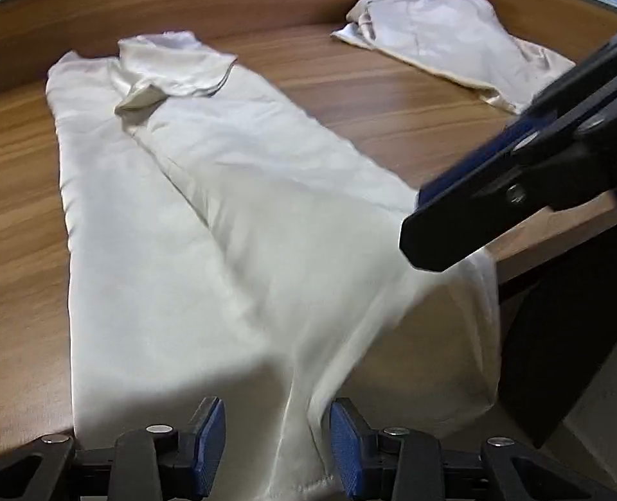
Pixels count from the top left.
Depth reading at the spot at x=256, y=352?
21.7 cm

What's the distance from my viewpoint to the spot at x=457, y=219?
13.9 cm

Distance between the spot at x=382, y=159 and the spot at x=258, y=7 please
47.4 cm

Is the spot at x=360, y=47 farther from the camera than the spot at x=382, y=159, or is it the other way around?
the spot at x=360, y=47

